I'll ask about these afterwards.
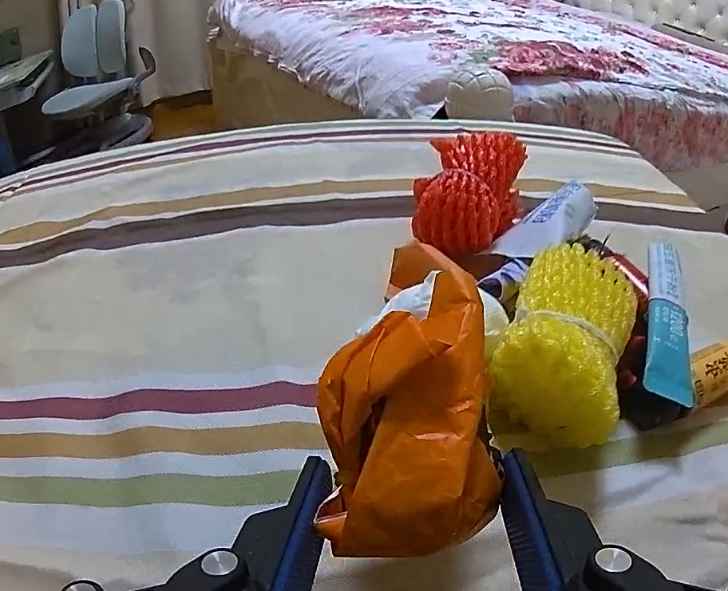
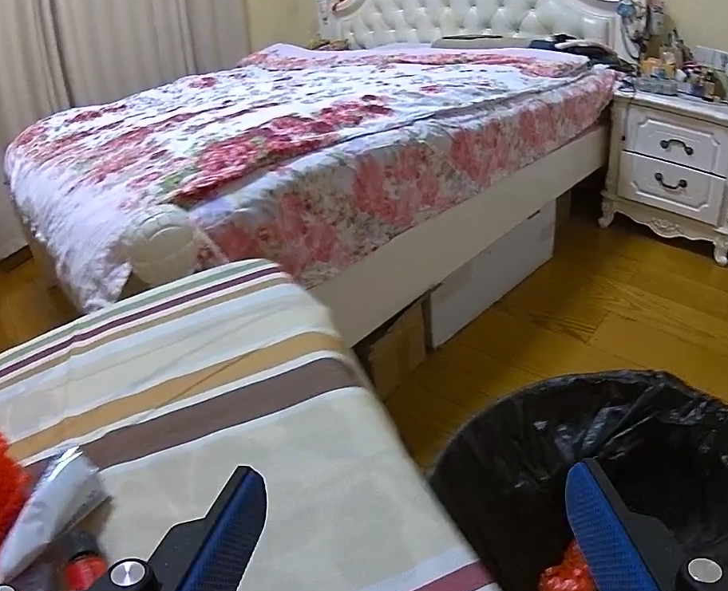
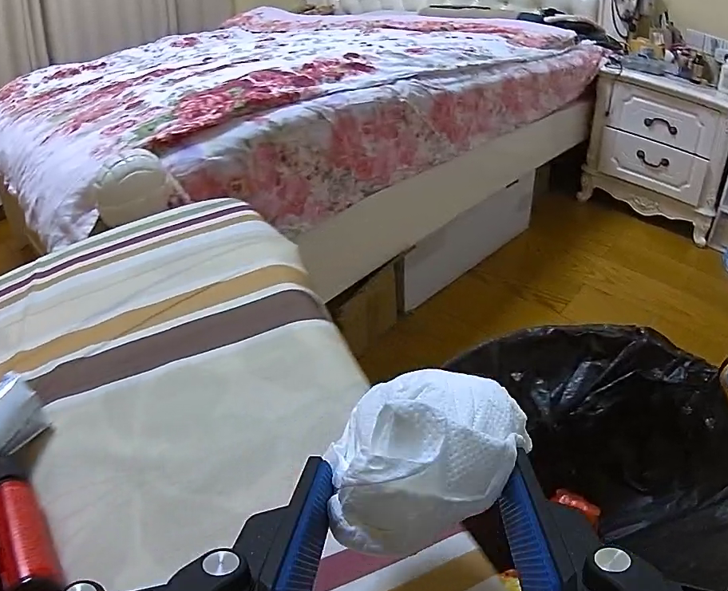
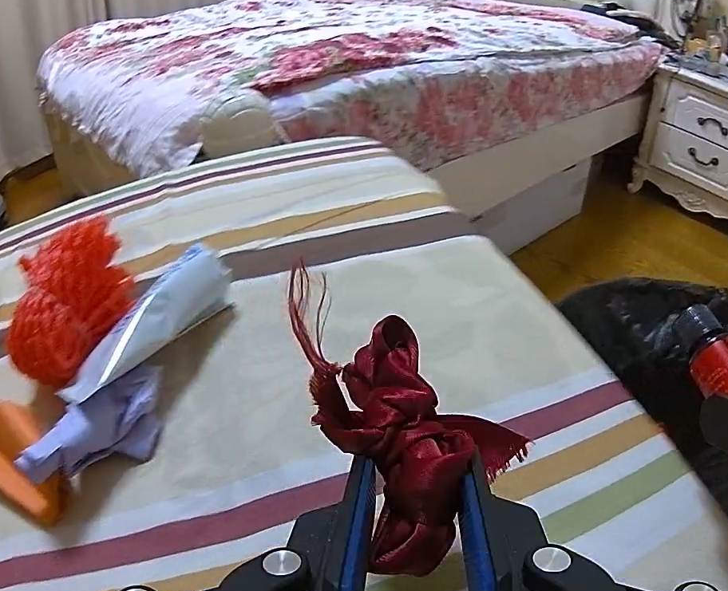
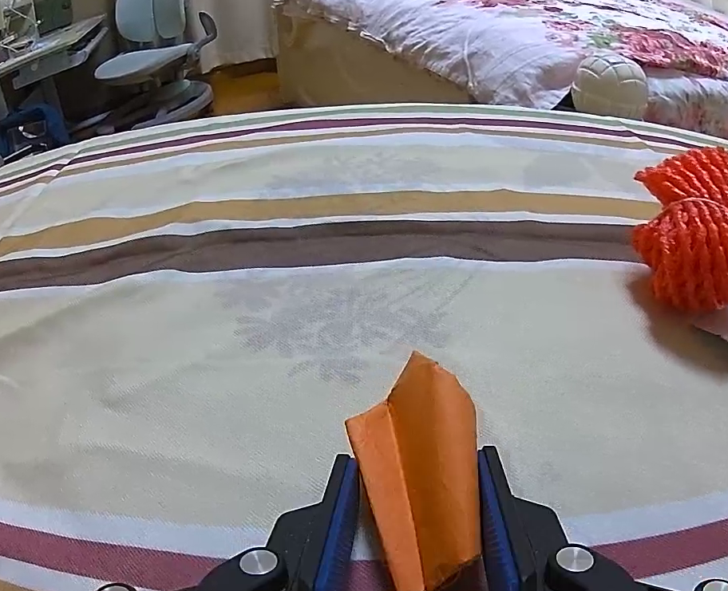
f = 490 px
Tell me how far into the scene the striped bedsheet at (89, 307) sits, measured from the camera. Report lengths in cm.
approximately 19.2 cm
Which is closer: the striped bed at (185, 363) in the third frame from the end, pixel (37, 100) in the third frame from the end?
the striped bed at (185, 363) in the third frame from the end
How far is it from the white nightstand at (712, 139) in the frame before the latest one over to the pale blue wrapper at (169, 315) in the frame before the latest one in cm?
approximately 182.8 cm
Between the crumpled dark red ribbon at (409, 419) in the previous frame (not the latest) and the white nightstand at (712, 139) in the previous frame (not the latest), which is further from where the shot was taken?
the white nightstand
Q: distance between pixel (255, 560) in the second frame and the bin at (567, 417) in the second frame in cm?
approximately 25.0 cm
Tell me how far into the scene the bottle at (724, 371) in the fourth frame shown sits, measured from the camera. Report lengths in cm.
approximately 13.5 cm
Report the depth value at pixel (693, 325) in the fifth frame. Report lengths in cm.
approximately 16.4 cm
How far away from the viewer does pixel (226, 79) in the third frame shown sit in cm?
approximately 79.5 cm
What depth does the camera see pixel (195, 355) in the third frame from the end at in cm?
approximately 23.1 cm
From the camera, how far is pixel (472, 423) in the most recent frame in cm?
approximately 11.1 cm
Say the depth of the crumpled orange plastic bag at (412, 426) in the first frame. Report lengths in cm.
approximately 9.9 cm
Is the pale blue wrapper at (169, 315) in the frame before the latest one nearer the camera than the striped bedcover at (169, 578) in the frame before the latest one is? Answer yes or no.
no
